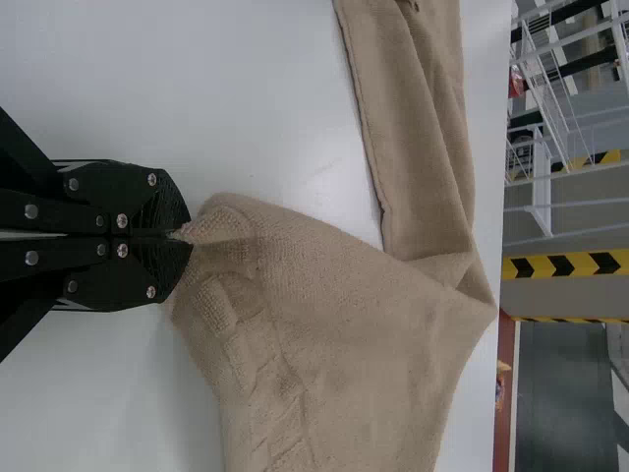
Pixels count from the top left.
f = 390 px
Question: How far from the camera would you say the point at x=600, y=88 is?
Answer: About 2325 millimetres

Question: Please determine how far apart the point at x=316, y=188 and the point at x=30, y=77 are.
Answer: About 178 millimetres

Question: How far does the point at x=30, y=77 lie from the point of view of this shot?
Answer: About 168 millimetres

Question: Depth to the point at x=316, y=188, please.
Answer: About 290 millimetres

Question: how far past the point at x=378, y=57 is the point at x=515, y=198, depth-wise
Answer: About 1924 millimetres

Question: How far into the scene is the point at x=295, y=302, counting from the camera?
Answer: About 232 millimetres

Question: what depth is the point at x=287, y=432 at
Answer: About 233 millimetres

